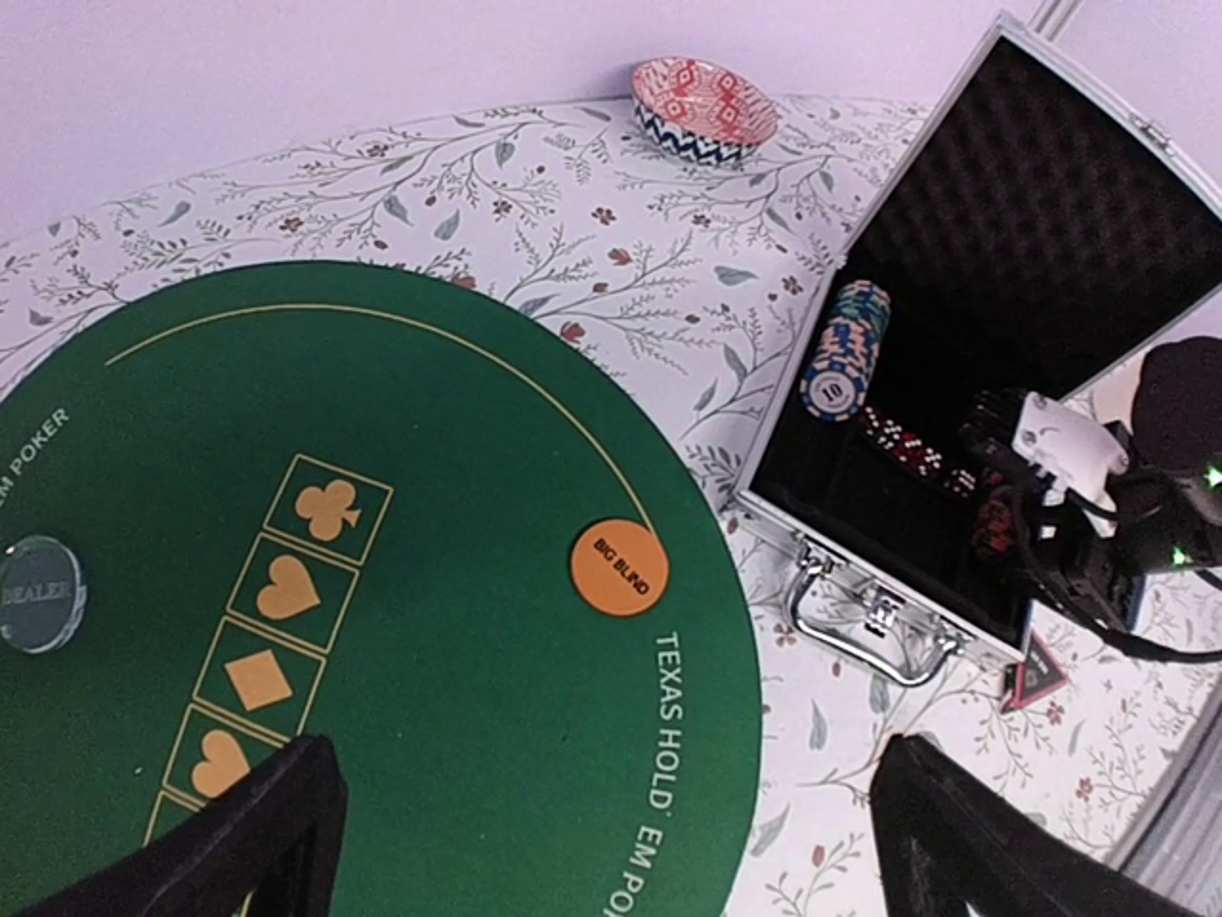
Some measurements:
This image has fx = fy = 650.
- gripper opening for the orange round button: 4.8 centimetres
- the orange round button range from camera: 31.7 centimetres
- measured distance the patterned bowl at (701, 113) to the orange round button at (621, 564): 38.6 centimetres
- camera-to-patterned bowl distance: 49.1 centimetres
